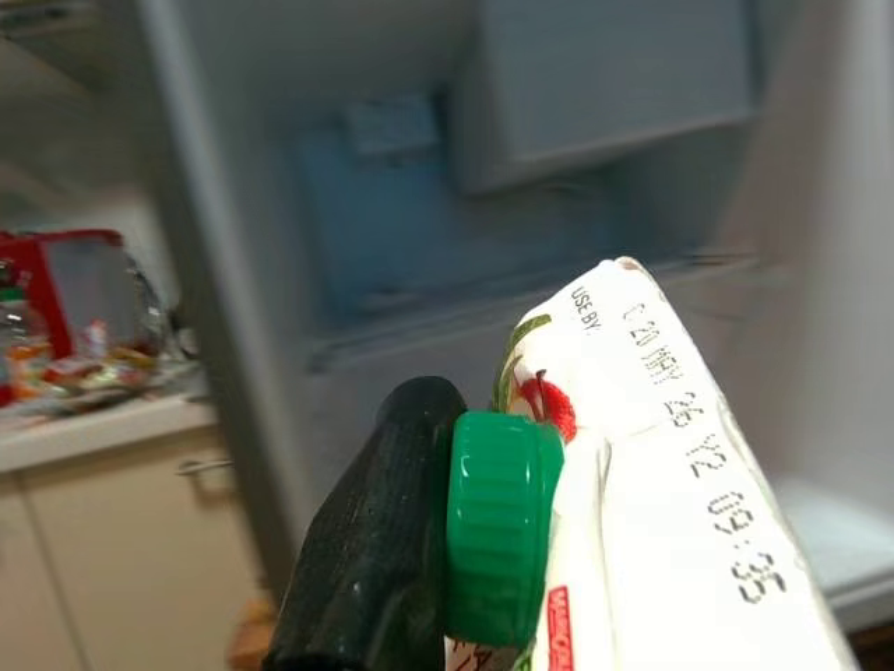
When the green cap at pixel column 507, row 457 and the bottle at pixel column 25, row 348 are compared by camera distance, the farther is the bottle.
In reality, the green cap at pixel column 507, row 457 is 11mm wide.
Straight-line distance, the green cap at pixel column 507, row 457 to the bottle at pixel column 25, row 348: 928mm.
The physical length of the green cap at pixel column 507, row 457 comes to roughly 27mm.
